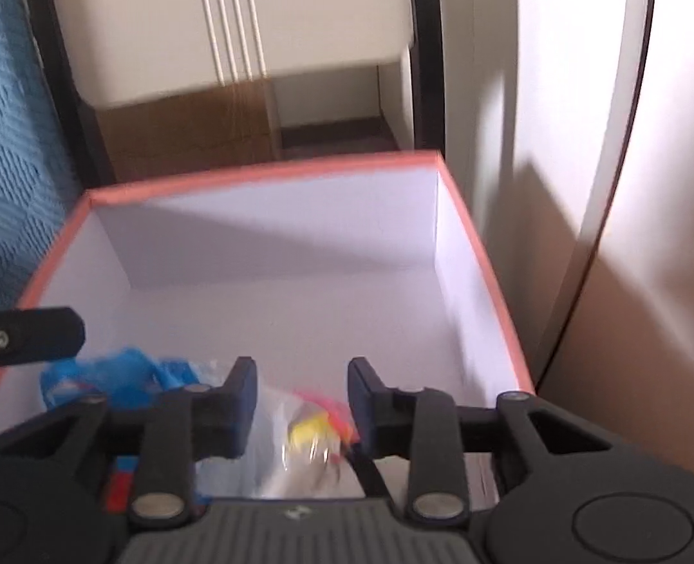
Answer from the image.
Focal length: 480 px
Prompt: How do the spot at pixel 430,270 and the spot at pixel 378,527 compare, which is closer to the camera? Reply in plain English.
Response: The spot at pixel 378,527 is closer.

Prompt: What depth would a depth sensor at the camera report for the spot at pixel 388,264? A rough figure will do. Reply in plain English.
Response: Maybe 42 centimetres.

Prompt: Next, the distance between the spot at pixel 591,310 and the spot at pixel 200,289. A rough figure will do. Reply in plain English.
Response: Somewhere around 34 centimetres.

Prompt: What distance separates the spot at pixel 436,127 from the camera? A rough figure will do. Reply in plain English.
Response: The camera is 41 centimetres from the spot at pixel 436,127.

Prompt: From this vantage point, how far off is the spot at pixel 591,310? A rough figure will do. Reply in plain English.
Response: Roughly 36 centimetres from the viewpoint.

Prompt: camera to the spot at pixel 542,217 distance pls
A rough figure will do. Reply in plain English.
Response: 42 centimetres.

